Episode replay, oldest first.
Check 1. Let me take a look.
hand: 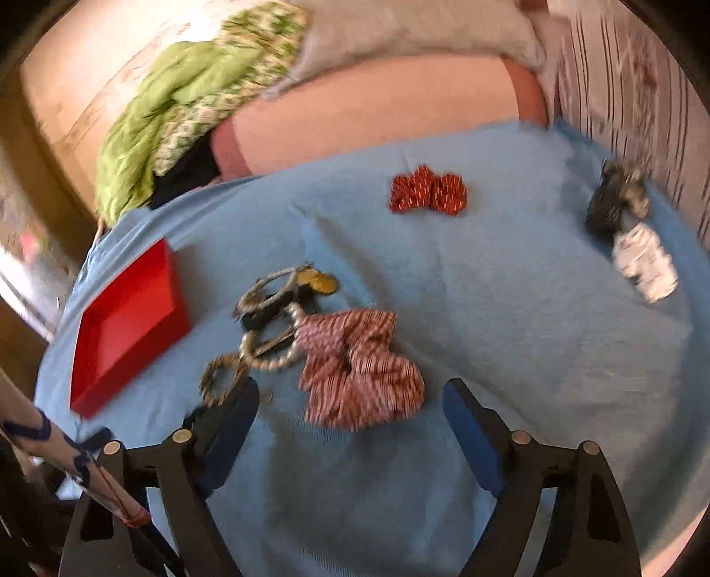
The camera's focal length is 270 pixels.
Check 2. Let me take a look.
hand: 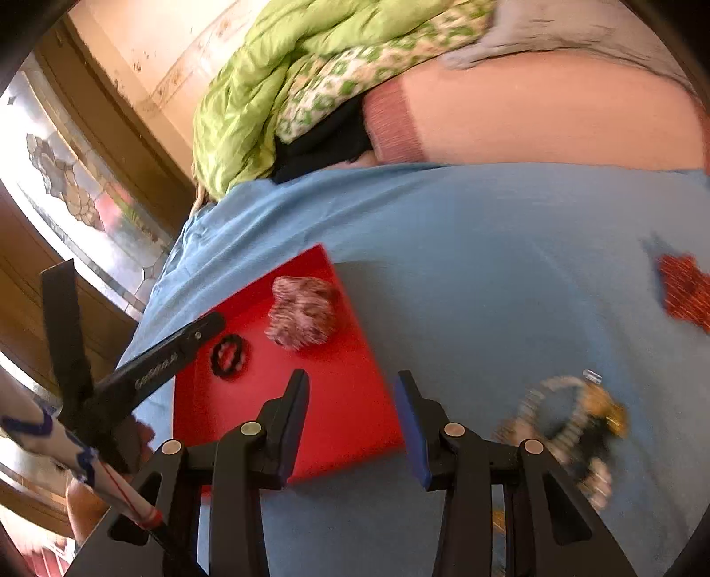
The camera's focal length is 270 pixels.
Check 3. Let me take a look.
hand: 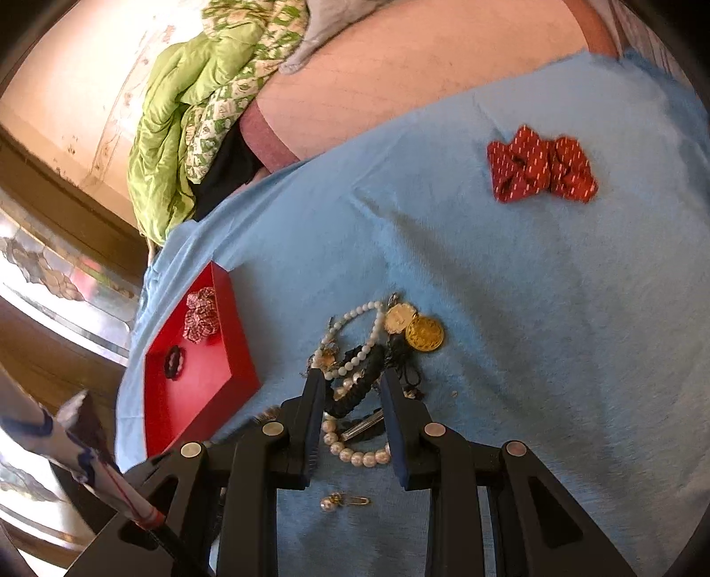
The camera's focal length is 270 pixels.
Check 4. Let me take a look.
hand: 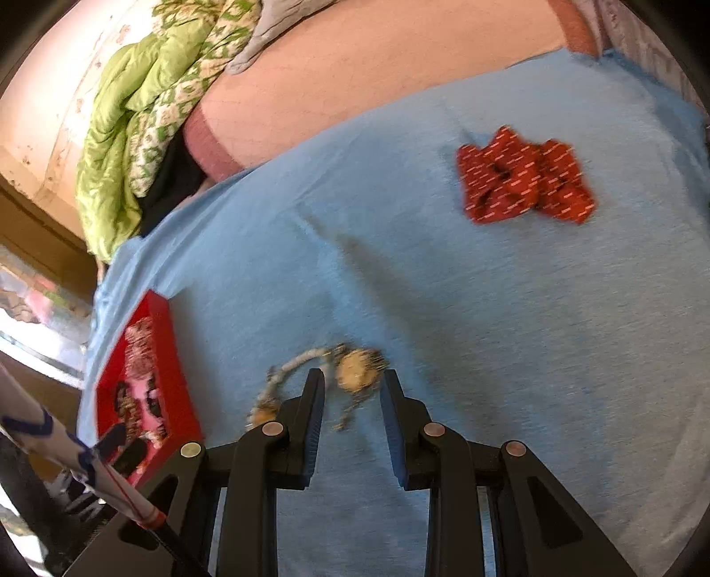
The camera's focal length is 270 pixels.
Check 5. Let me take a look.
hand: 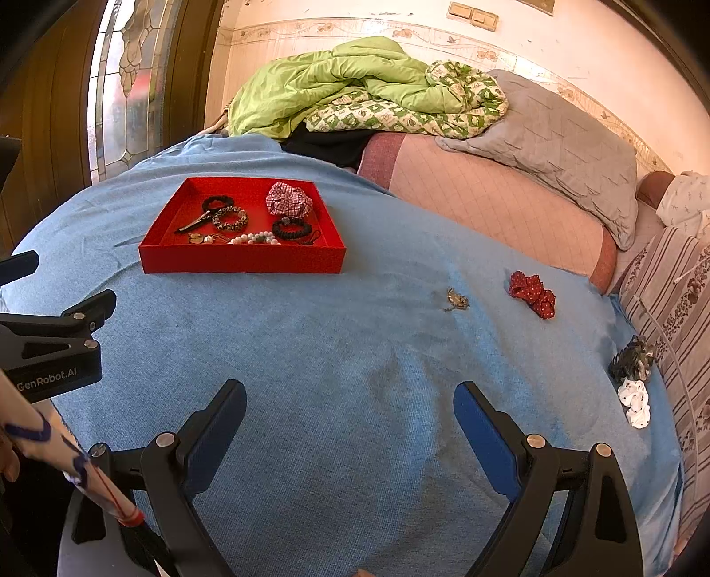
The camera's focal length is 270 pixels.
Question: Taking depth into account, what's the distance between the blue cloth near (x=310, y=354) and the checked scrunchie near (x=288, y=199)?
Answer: Somewhere around 26.4 centimeters.

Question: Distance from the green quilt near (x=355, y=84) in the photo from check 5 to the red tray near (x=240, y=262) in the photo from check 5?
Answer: Around 72.3 centimeters.

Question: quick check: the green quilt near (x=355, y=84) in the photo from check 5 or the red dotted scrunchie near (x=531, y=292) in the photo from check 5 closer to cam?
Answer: The red dotted scrunchie is closer to the camera.

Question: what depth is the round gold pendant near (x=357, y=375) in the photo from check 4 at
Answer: About 15.3 centimeters.

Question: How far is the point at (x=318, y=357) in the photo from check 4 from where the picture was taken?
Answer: Somewhere near 17.1 centimeters.

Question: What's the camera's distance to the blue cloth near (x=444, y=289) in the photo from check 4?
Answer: 15.0 centimeters or so.

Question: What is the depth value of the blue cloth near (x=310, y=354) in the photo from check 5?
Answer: Approximately 22.2 centimeters.

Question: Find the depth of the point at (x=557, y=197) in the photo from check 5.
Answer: The camera is 52.7 centimeters from the point at (x=557, y=197) in the photo from check 5.

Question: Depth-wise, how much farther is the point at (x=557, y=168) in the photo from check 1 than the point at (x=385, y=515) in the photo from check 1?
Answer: 17.2 centimeters, approximately.

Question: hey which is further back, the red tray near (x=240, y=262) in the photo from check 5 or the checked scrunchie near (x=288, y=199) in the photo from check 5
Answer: The more distant is the checked scrunchie.

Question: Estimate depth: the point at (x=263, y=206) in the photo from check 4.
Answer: I'd estimate 30.0 centimeters.

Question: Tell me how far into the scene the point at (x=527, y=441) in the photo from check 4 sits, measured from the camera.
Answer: Maybe 9.5 centimeters.

